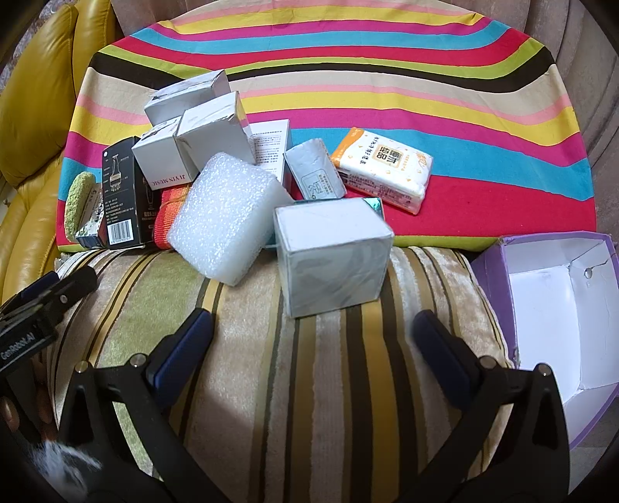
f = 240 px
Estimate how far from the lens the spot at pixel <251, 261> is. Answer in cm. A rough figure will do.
12 cm
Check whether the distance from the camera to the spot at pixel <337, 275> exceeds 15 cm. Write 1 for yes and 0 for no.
0
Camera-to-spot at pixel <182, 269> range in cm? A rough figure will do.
13 cm
